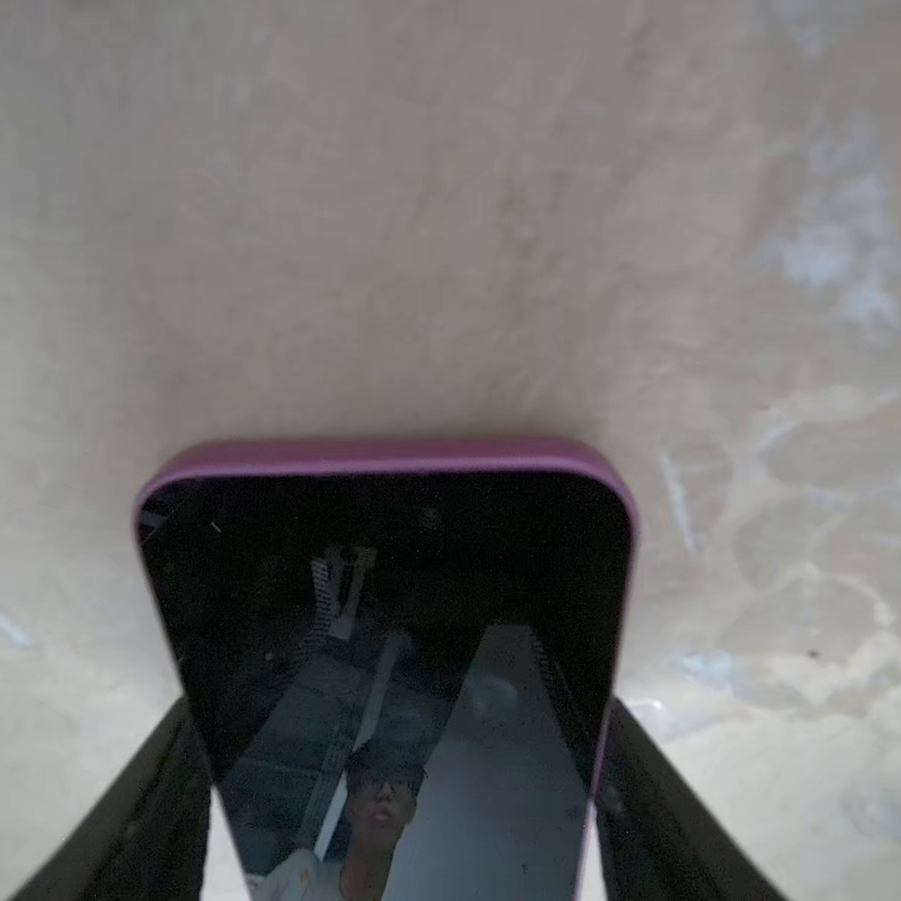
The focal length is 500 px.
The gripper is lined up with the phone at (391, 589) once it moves 0.4cm left and 3.7cm up.
